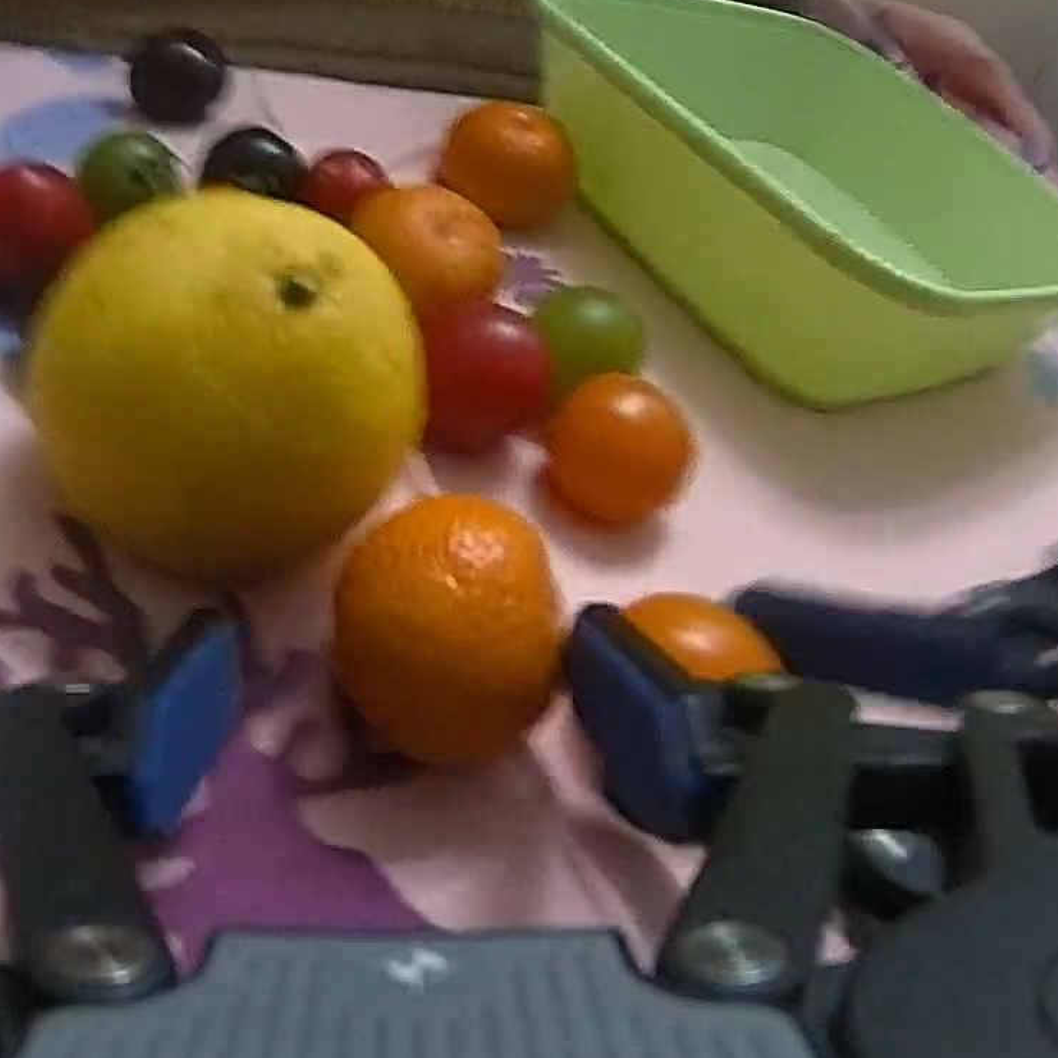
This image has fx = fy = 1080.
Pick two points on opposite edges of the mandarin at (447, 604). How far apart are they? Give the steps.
True size ≈ 4.1 cm
Edge pixels: (447, 495), (447, 769)
Size in pixels = 769 − 495 = 274 px
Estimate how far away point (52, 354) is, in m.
0.156
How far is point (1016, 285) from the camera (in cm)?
33.6
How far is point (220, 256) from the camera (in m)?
0.155
